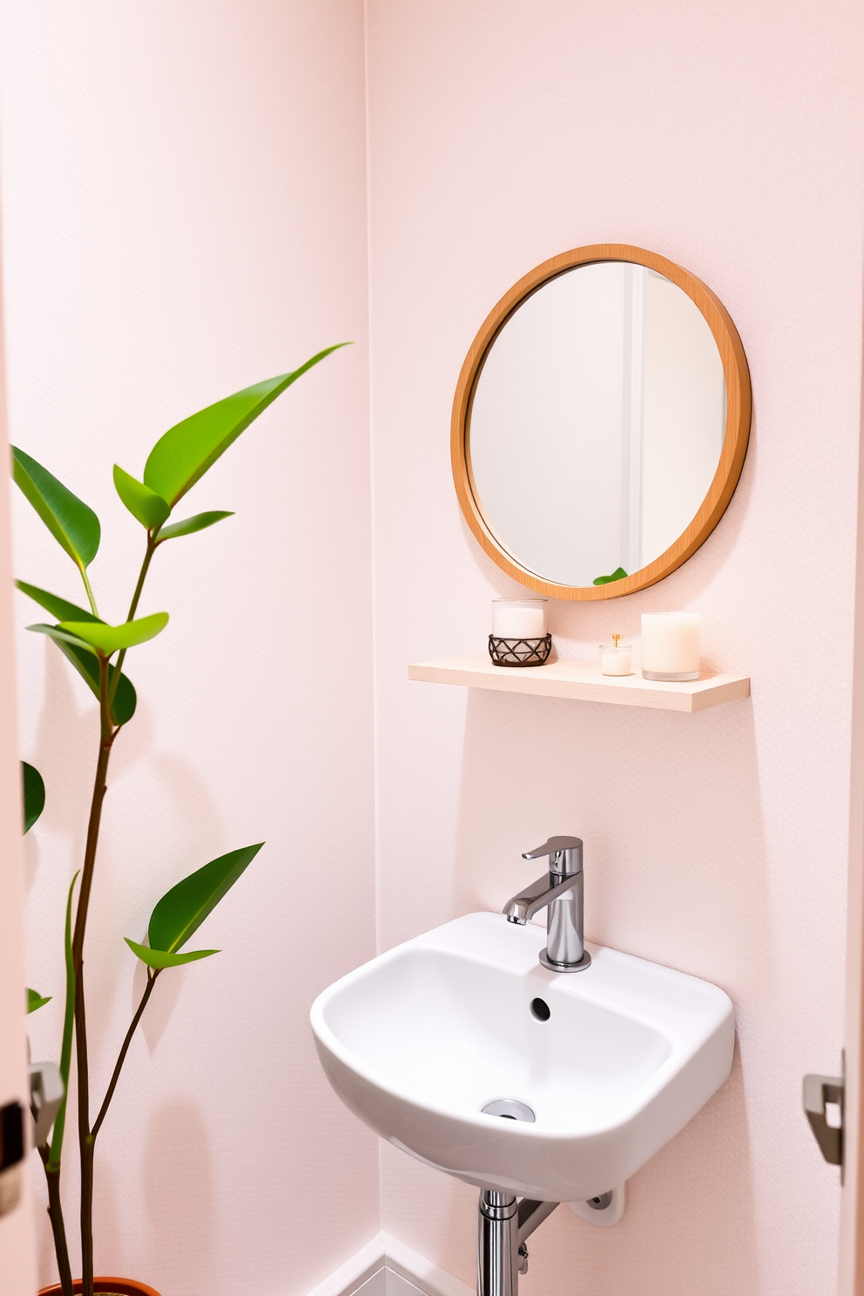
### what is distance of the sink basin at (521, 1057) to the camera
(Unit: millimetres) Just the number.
1278

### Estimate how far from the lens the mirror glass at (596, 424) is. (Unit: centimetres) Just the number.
127.5

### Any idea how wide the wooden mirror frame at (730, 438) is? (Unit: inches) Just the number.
14.6

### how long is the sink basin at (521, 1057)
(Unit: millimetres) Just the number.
431

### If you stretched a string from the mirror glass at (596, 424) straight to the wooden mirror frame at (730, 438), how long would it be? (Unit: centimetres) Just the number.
16.9

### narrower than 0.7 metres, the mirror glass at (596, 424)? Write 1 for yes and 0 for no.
1

